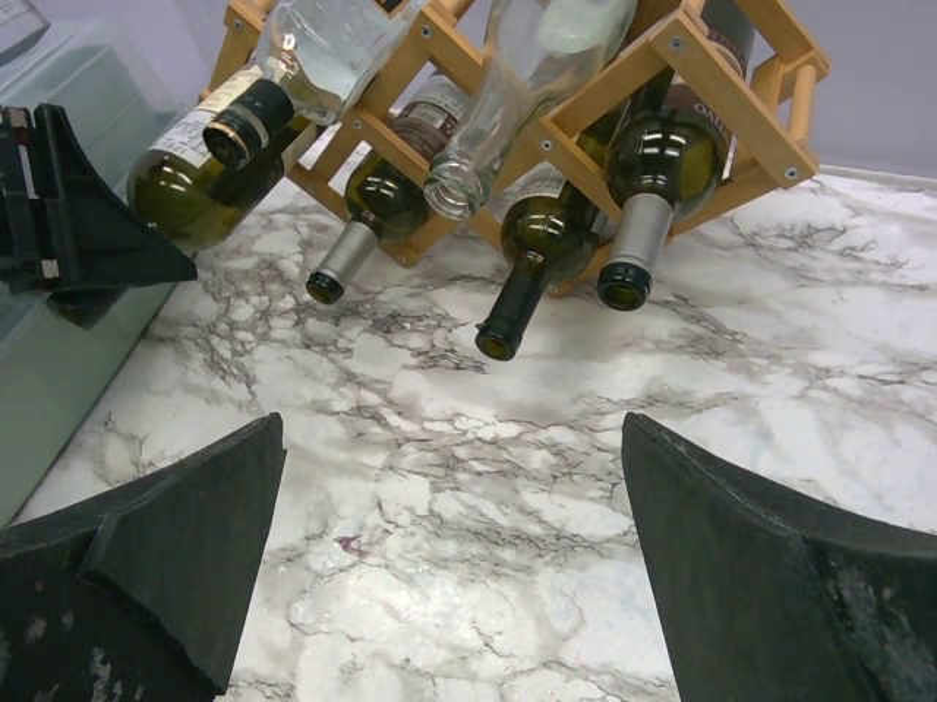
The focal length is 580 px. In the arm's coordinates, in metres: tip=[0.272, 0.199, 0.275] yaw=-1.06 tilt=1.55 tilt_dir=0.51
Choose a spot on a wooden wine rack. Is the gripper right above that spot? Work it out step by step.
Wooden wine rack: at (776, 160)
Spot straight below the gripper: (528, 649)
Error right in the picture: about 0.171 m
Error up in the picture: about 0.216 m
Picture right, in the arm's axes = (cos(yaw), sin(yaw)) = (cos(-1.06), sin(-1.06)) = (0.489, -0.872)
Picture up, in the arm's axes = (-sin(yaw), cos(yaw)) = (0.872, 0.489)
Move = error right * picture right + error up * picture up = 0.171 * (0.489, -0.872) + 0.216 * (0.872, 0.489) = (0.272, -0.043) m
Target = tip + move = (0.272, 0.199) + (0.272, -0.043) = (0.544, 0.156) m
Distance to move = sqrt(0.272^2 + (-0.043)^2) = 0.275 m
Lined up (within 0.02 m)? 0.275 >= 0.02, so no
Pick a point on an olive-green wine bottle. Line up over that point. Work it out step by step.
Olive-green wine bottle: at (551, 240)
Spot straight below the gripper: (528, 649)
Error right in the picture: about 0.040 m
Error up in the picture: about 0.246 m
Picture right, in the arm's axes = (cos(yaw), sin(yaw)) = (cos(-1.06), sin(-1.06)) = (0.489, -0.872)
Picture up, in the arm's axes = (-sin(yaw), cos(yaw)) = (0.872, 0.489)
Move = error right * picture right + error up * picture up = 0.040 * (0.489, -0.872) + 0.246 * (0.872, 0.489) = (0.234, 0.085) m
Target = tip + move = (0.272, 0.199) + (0.234, 0.085) = (0.506, 0.284) m
Distance to move = sqrt(0.234^2 + 0.085^2) = 0.249 m
Lined up already (within 0.02 m)? 0.249 >= 0.02, so no
